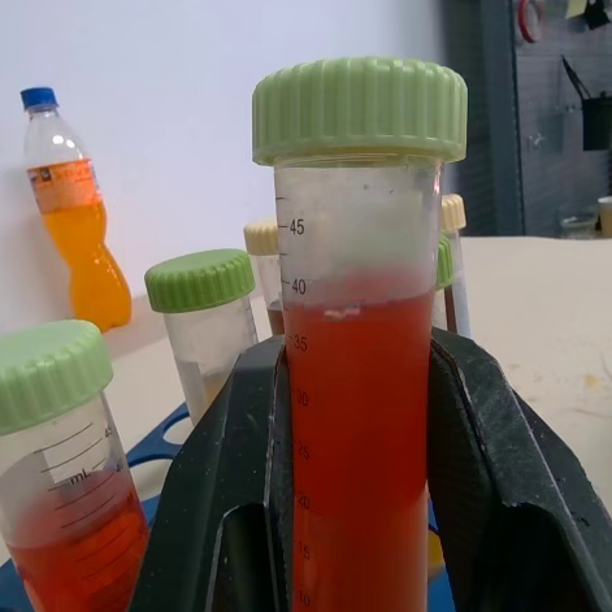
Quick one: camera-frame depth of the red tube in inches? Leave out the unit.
3
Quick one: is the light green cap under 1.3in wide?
yes
